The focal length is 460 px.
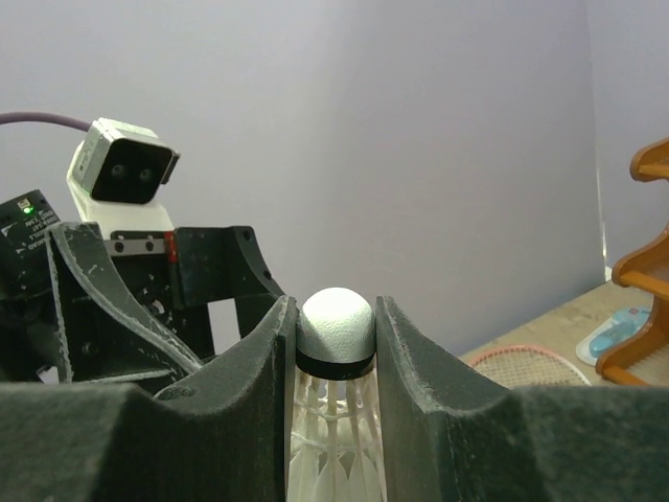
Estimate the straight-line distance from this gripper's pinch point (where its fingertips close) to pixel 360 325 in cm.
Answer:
1.6

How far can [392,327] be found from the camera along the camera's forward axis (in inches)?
4.35

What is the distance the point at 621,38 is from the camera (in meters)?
0.667

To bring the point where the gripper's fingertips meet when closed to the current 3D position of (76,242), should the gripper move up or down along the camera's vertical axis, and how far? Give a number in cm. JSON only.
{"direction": "up", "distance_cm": 2.2}

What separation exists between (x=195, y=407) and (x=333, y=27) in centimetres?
64.1

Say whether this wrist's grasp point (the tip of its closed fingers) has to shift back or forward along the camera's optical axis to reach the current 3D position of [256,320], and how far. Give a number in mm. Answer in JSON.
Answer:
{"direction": "forward", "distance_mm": 146}

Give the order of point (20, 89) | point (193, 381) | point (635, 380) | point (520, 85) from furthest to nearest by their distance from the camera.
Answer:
point (520, 85)
point (635, 380)
point (20, 89)
point (193, 381)

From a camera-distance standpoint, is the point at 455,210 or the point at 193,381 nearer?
the point at 193,381

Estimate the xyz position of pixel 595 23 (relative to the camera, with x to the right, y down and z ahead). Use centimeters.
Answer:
(40.7, -35.5, 70.0)

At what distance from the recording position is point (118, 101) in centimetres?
57.4

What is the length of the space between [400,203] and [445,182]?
82 millimetres

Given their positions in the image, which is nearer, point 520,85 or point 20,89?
point 20,89

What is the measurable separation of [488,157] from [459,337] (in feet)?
1.059

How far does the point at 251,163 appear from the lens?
2.093 feet

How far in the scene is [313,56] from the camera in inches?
24.48

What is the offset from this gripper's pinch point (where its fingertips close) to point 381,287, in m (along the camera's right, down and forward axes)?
(0.076, 0.042, 0.601)

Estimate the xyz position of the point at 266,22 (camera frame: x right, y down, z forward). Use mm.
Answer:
(-89, -298, 595)

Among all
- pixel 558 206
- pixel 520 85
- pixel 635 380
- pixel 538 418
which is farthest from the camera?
pixel 558 206

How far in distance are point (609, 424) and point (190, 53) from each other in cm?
64.2

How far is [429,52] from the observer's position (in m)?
0.662

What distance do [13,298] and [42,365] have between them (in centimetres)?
6.2

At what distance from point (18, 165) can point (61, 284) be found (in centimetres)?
46.6

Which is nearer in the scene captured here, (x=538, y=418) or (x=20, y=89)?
(x=538, y=418)

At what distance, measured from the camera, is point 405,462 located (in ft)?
0.239

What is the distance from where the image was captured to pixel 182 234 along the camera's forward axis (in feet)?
0.935

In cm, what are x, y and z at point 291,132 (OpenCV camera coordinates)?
(-6.1, -16.6, 64.1)

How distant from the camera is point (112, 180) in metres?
0.257
